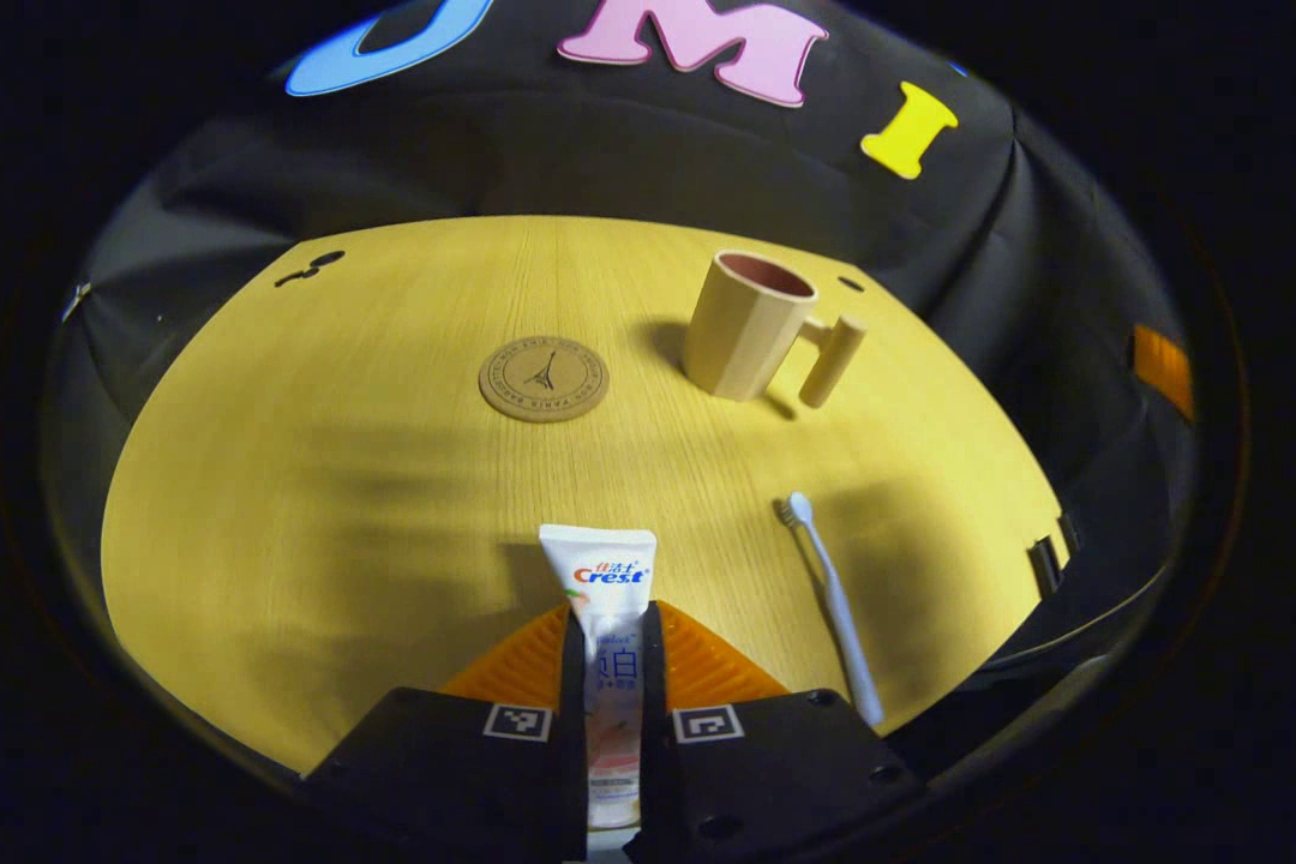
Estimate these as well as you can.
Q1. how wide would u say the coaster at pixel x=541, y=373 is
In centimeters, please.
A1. 9.1 centimeters

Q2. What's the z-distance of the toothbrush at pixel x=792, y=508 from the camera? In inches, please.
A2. 8.4 inches

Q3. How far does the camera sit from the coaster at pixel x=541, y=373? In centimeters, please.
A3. 26.4 centimeters

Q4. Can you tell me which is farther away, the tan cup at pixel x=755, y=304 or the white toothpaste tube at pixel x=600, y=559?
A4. the tan cup

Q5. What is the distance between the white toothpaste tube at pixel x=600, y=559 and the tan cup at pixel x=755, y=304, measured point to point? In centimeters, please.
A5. 18.6 centimeters

